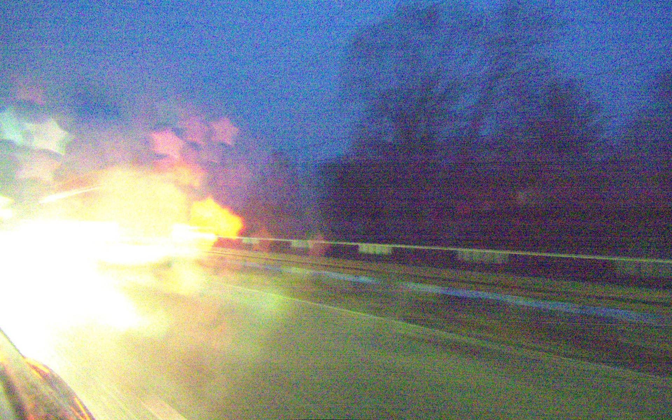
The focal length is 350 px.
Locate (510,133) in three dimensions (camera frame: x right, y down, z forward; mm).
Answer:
(13561, -5546, 26367)

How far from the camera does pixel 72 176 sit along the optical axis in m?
7.61

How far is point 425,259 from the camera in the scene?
26.7 metres

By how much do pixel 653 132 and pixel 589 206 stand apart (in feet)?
16.2

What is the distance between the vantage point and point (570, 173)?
2759 cm

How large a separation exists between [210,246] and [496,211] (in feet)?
78.6

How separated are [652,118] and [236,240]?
23478mm

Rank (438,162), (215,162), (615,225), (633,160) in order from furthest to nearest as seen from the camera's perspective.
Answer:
1. (438,162)
2. (615,225)
3. (633,160)
4. (215,162)

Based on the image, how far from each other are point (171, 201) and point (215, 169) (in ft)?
3.48

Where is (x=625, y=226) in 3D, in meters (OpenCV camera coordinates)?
(17.79, 1.06, 21.07)

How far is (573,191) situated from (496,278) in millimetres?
9164

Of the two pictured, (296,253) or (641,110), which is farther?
(641,110)

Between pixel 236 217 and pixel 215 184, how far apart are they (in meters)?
0.72

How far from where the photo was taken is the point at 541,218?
22.9m

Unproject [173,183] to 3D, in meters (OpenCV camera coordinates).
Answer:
(-2.58, -0.40, 5.75)

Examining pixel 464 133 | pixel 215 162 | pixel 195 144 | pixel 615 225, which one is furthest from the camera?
pixel 464 133

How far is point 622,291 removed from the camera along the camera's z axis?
16.9 metres

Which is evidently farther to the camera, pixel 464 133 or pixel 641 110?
pixel 464 133

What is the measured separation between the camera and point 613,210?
817 inches

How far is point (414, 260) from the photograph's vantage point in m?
26.7

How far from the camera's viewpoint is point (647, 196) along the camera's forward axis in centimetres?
1845

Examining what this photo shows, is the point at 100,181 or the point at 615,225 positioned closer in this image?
the point at 100,181

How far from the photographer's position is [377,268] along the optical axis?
27382 mm
